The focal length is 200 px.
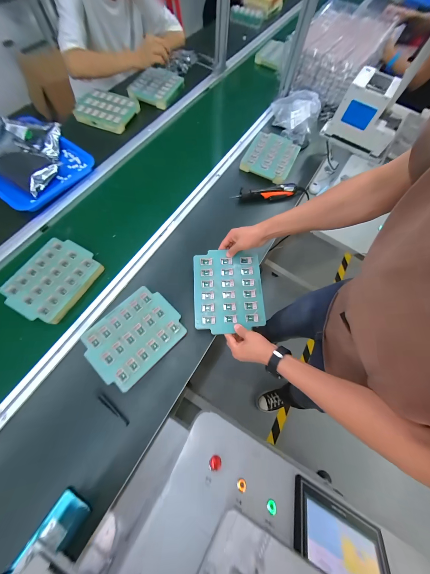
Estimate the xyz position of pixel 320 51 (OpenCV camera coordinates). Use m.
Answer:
(0.447, -0.995, 0.830)

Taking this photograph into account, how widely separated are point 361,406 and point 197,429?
351 mm

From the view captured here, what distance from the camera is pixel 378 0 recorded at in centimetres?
139.5

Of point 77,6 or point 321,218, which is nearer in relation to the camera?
point 321,218

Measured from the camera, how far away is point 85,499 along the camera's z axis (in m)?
0.41

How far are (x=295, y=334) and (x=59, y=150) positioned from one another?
1106mm

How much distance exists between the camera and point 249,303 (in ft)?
1.67

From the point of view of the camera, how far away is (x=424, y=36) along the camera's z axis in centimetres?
114.3

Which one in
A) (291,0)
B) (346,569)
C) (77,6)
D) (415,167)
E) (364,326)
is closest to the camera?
(415,167)

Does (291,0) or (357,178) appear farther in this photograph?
(291,0)

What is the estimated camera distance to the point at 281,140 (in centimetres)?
76.6

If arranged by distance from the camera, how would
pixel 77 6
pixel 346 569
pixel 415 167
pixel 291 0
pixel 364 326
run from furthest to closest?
pixel 291 0 → pixel 77 6 → pixel 346 569 → pixel 364 326 → pixel 415 167

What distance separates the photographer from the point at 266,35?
111.0cm

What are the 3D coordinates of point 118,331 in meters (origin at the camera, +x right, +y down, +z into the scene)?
(-0.246, 0.113, 0.500)

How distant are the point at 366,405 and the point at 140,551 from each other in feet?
1.48

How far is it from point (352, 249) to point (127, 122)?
989mm

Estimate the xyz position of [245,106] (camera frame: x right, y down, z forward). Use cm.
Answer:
(16.8, -99.6, 108.0)

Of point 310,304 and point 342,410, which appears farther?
point 310,304

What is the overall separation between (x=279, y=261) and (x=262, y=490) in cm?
102.5

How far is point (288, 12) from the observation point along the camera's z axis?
1218 mm

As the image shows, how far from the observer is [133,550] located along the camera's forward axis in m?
0.34

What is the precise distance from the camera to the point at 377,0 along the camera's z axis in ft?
4.55

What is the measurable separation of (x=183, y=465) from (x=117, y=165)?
0.95 metres
